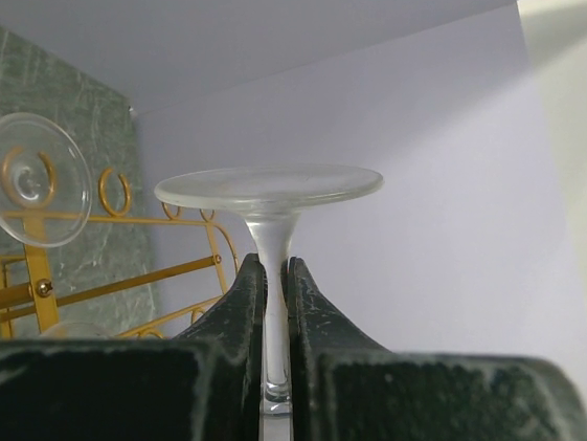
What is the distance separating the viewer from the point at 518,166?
81.9cm

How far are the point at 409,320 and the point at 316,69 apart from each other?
0.575m

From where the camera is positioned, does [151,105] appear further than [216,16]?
Yes

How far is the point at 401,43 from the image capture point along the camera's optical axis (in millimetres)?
871

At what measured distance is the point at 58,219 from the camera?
8.40 inches

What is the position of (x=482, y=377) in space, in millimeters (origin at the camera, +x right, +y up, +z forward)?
(15, -13, 33)

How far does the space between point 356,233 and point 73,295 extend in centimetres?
56.9

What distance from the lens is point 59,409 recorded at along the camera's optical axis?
0.100 feet

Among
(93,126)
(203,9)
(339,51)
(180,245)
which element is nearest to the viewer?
(203,9)

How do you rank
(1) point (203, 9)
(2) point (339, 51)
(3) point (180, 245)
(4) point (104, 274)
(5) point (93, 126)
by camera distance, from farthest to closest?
(3) point (180, 245) → (2) point (339, 51) → (5) point (93, 126) → (4) point (104, 274) → (1) point (203, 9)

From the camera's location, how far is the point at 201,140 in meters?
0.959

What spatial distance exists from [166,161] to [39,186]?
2.615 ft

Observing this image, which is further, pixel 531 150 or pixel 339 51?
pixel 339 51

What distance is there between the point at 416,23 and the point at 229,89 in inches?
16.95

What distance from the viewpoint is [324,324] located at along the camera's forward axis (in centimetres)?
9.8

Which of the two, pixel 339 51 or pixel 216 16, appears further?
pixel 339 51

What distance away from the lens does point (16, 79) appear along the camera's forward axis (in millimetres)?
633

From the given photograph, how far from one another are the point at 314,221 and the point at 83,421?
86.4 centimetres

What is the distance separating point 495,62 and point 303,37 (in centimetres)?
39.3

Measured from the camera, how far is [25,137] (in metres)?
0.198

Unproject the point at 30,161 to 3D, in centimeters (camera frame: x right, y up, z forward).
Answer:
(-13.3, 3.0, 20.2)

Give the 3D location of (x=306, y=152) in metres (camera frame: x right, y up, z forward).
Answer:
(0.028, 0.150, 0.905)

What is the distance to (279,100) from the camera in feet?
3.030
